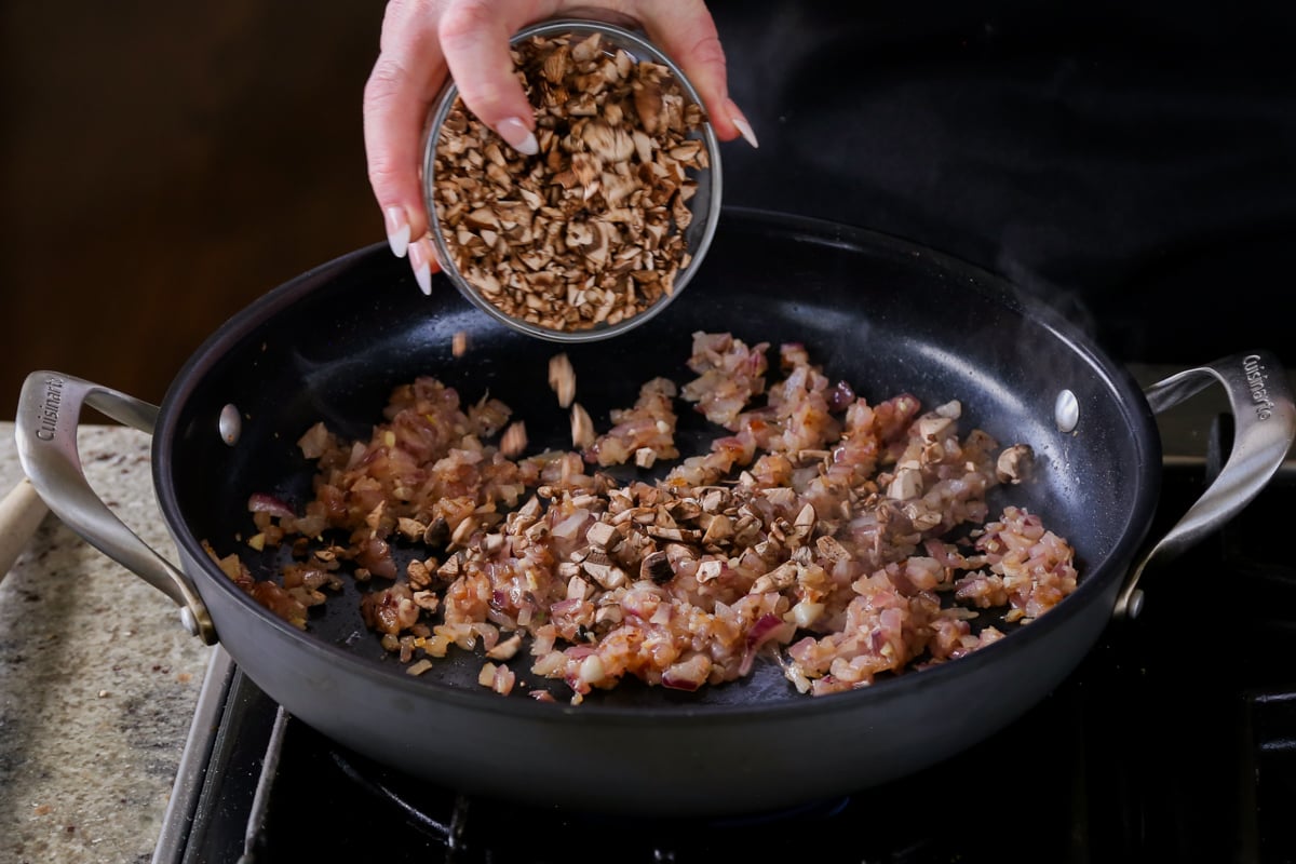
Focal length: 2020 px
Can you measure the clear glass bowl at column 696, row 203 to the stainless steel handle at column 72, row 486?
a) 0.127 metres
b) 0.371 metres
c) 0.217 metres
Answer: c
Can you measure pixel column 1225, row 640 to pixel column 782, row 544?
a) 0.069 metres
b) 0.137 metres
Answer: b
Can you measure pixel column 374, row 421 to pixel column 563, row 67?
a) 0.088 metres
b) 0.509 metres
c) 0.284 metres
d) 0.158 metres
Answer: d
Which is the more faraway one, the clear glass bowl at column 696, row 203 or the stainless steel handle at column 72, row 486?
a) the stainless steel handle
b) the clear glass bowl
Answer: b
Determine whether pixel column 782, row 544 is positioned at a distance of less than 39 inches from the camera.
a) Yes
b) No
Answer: a
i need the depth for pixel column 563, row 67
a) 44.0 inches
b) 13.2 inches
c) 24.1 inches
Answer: c
